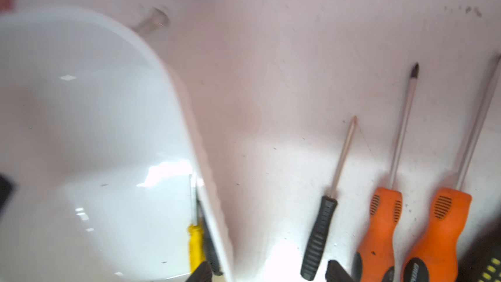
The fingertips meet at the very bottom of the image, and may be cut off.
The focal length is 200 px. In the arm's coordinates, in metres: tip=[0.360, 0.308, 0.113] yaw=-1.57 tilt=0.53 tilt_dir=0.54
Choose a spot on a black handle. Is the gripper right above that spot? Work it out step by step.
Black handle: at (318, 237)
Where the gripper would land: (305, 214)
Gap right in the picture: about 0.014 m
Gap up in the picture: about -0.014 m
Picture right, in the arm's axes = (cos(yaw), sin(yaw)) = (cos(-1.57), sin(-1.57)) = (0.001, -1.000)
Picture up, in the arm's axes = (-sin(yaw), cos(yaw)) = (1.000, 0.001)
Move = gap right * picture right + gap up * picture up = 0.014 * (0.001, -1.000) + (-0.014) * (1.000, 0.001) = (-0.014, -0.014) m
New position = tip + move = (0.360, 0.308) + (-0.014, -0.014) = (0.346, 0.294) m
Length of the move = sqrt((-0.014)^2 + (-0.014)^2) = 0.01980 m
Lined up (within 0.02 m)? 0.01980 < 0.02, so yes
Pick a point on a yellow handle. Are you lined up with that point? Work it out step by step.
Yellow handle: at (195, 229)
Where the gripper would land: (305, 214)
Gap right in the picture: about -0.106 m
Gap up in the picture: about -0.017 m
Picture right, in the arm's axes = (cos(yaw), sin(yaw)) = (cos(-1.57), sin(-1.57)) = (0.001, -1.000)
Picture up, in the arm's axes = (-sin(yaw), cos(yaw)) = (1.000, 0.001)
Move = gap right * picture right + gap up * picture up = -0.106 * (0.001, -1.000) + (-0.017) * (1.000, 0.001) = (-0.017, 0.106) m
New position = tip + move = (0.360, 0.308) + (-0.017, 0.106) = (0.343, 0.414) m
Length of the move = sqrt((-0.017)^2 + 0.106^2) = 0.107 m
Lined up (within 0.02 m)? 0.107 >= 0.02, so no
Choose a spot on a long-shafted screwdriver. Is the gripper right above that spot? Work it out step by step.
Long-shafted screwdriver: at (429, 273)
Where the gripper would land: (305, 214)
Gap right in the picture: about 0.093 m
Gap up in the picture: about -0.027 m
Picture right, in the arm's axes = (cos(yaw), sin(yaw)) = (cos(-1.57), sin(-1.57)) = (0.001, -1.000)
Picture up, in the arm's axes = (-sin(yaw), cos(yaw)) = (1.000, 0.001)
Move = gap right * picture right + gap up * picture up = 0.093 * (0.001, -1.000) + (-0.027) * (1.000, 0.001) = (-0.027, -0.093) m
New position = tip + move = (0.360, 0.308) + (-0.027, -0.093) = (0.333, 0.215) m
Length of the move = sqrt((-0.027)^2 + (-0.093)^2) = 0.097 m
Lined up (within 0.02 m)? 0.097 >= 0.02, so no
